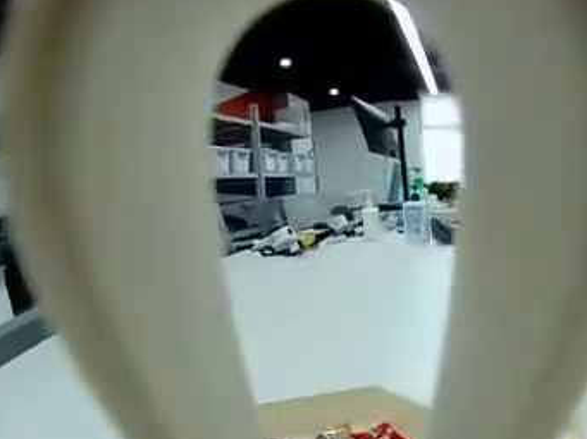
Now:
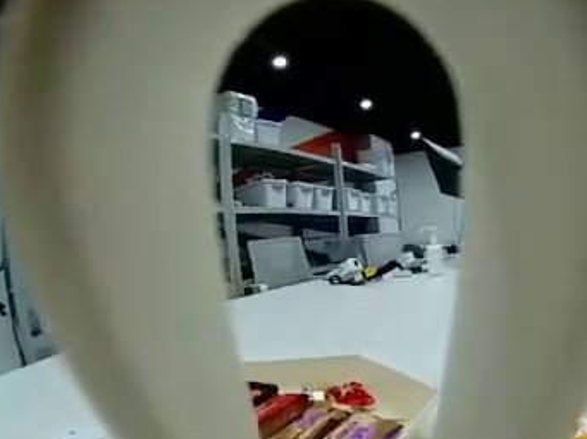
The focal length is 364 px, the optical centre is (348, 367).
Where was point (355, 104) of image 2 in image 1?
[276, 63]
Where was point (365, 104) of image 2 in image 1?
[285, 62]
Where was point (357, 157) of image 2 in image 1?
[273, 116]
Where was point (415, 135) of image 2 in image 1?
[335, 91]
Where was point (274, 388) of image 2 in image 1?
out of view
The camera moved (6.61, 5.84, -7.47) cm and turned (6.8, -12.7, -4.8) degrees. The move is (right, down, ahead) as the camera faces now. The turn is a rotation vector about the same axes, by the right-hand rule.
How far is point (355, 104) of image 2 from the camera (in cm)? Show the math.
Match in image 1: (276, 63)
Lens distortion: too large to triangulate
Estimated depth ≈ 366.1 cm
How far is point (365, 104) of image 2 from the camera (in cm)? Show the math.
Match in image 1: (285, 62)
Lens distortion: too large to triangulate
Estimated depth ≈ 368.9 cm
